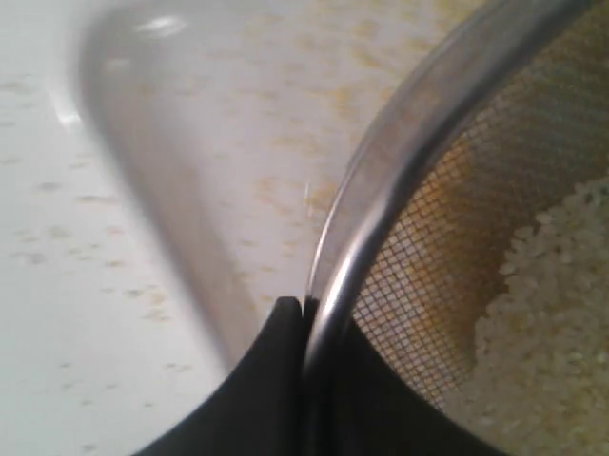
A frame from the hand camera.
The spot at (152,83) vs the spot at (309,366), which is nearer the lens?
The spot at (309,366) is closest.
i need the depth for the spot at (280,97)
Close to 0.133 m.
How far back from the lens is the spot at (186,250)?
Maybe 0.145 m.
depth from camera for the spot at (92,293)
It's about 0.151 m away.
